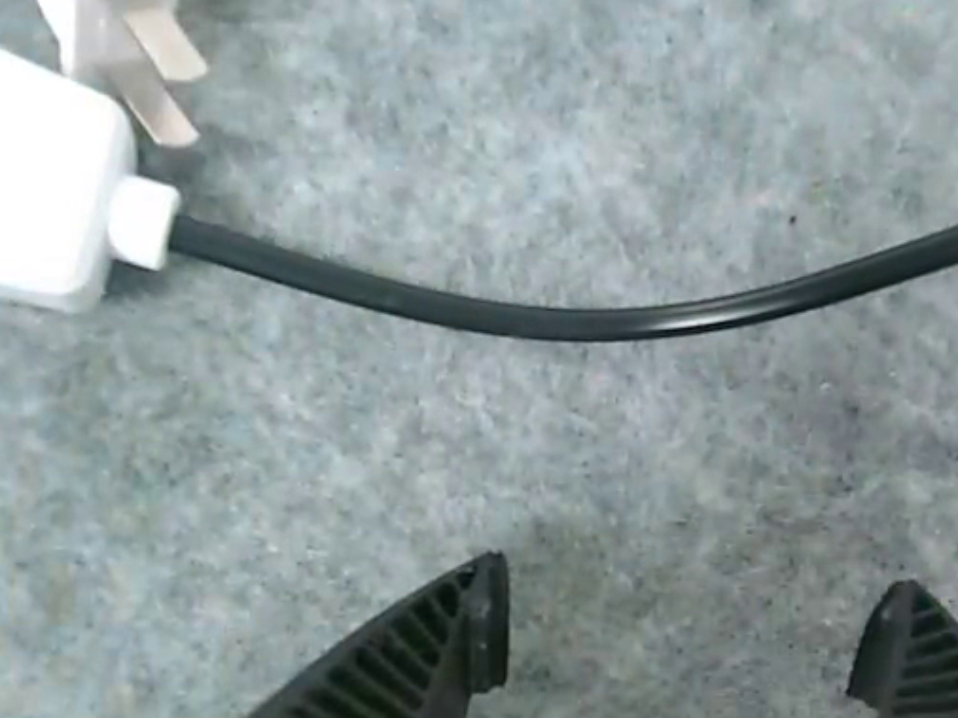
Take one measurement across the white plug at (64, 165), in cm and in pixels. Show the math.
Real size ~ 3.1 cm
Edge pixels: (64, 78), (64, 309)
Size in pixels = 309 - 78 = 231 px
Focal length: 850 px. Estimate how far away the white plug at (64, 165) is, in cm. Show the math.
Distance = focal length * real size / size in pixels = 850 * 3.1 / 231 = 11.4 cm
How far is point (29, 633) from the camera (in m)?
0.122
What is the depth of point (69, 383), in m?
0.124
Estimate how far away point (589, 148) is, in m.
0.141
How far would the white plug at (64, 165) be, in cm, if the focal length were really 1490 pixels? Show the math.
Distance = focal length * real size / size in pixels = 1490 * 3.1 / 231 = 20.0 cm
